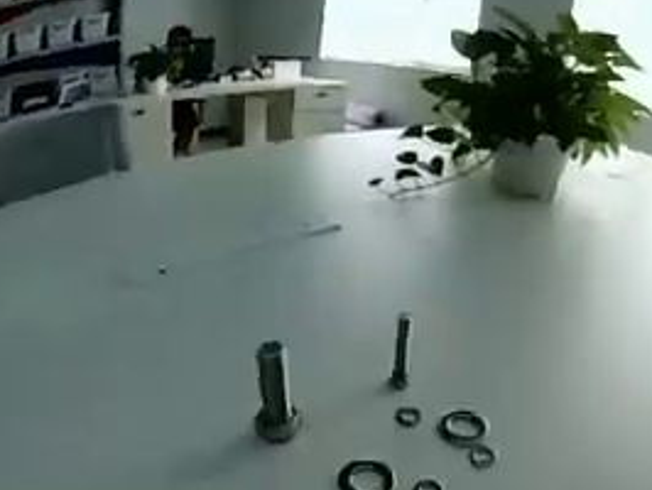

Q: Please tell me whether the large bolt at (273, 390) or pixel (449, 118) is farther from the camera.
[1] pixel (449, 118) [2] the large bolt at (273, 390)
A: [1] pixel (449, 118)
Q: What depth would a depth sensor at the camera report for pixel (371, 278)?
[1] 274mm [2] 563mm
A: [2] 563mm
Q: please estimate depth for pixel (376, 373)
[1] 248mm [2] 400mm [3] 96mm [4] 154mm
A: [2] 400mm
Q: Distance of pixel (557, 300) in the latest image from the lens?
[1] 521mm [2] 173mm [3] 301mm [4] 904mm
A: [1] 521mm
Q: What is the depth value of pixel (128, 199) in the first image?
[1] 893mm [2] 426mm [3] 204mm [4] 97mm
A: [1] 893mm
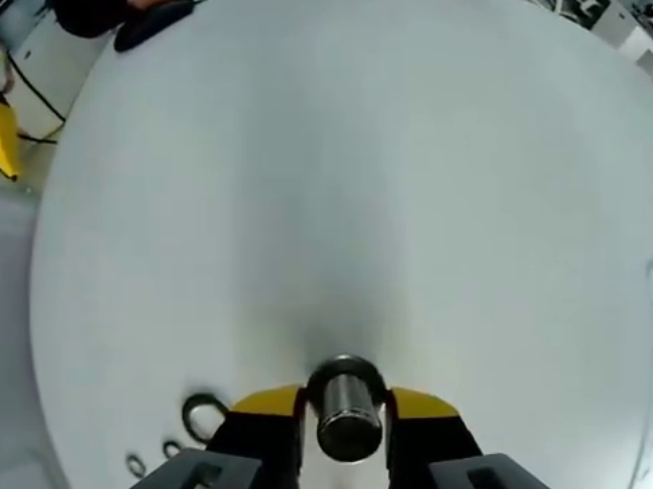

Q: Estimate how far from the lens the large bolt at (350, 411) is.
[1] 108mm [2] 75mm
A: [2] 75mm
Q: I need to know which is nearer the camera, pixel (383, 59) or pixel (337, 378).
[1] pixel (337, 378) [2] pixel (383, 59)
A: [1] pixel (337, 378)
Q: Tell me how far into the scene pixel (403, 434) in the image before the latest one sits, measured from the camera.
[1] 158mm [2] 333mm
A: [2] 333mm
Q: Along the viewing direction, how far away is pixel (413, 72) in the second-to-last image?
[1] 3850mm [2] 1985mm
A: [1] 3850mm
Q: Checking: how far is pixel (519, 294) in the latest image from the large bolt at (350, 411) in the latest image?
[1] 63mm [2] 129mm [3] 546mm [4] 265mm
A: [2] 129mm
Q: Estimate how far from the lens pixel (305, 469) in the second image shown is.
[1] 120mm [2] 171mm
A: [1] 120mm
